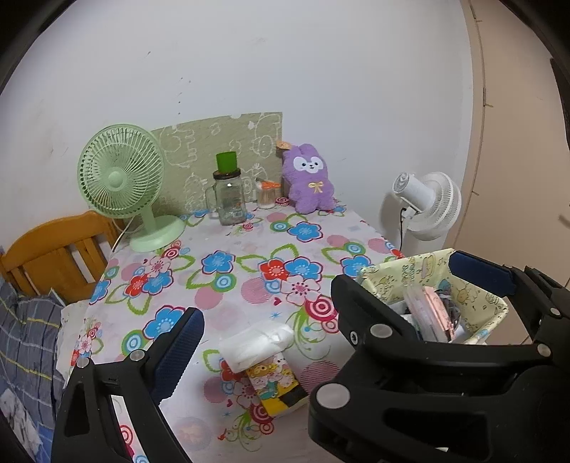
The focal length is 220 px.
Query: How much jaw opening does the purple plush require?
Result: A gripper closing on the purple plush needs an opening of about 119 mm.
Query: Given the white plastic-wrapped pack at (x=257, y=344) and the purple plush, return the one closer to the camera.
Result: Of the two, the white plastic-wrapped pack at (x=257, y=344) and the purple plush, the one nearest the camera is the white plastic-wrapped pack.
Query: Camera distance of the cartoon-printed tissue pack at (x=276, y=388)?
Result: The cartoon-printed tissue pack at (x=276, y=388) lies at roughly 210 mm from the camera.
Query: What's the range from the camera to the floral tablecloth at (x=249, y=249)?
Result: The distance between the lens and the floral tablecloth is 473 mm.
